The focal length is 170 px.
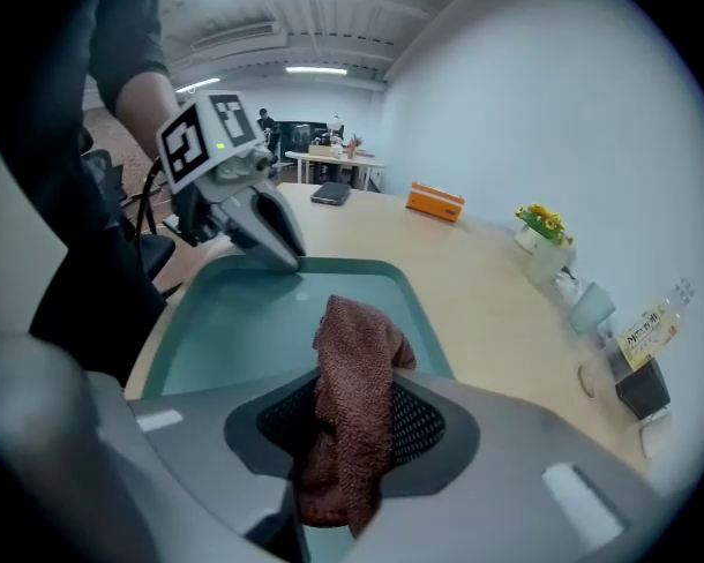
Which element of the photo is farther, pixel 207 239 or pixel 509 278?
pixel 509 278

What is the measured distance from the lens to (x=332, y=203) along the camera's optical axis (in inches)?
15.36

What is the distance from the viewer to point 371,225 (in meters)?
0.334

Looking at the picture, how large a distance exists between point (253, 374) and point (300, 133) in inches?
172.19

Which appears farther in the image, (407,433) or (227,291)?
(227,291)

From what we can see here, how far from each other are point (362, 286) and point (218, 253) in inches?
8.25

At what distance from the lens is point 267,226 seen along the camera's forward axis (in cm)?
16.1

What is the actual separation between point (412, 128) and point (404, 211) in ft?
6.836

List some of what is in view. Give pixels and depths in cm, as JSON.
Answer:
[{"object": "bunched brown cloth", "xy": [354, 350], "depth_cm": 8.8}]

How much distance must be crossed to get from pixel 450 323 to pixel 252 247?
9.03 inches

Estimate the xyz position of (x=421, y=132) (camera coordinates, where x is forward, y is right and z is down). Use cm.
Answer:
(140.5, 72.7, -157.8)

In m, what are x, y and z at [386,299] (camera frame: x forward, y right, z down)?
(0.194, 0.039, 0.020)

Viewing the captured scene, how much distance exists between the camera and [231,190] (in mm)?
128

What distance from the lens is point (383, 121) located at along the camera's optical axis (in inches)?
101.07

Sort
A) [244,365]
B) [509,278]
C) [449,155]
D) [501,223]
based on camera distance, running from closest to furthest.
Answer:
[244,365] → [509,278] → [501,223] → [449,155]

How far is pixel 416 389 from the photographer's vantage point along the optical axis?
0.071 meters

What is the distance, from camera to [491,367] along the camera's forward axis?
0.467 ft

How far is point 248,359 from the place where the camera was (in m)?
0.124
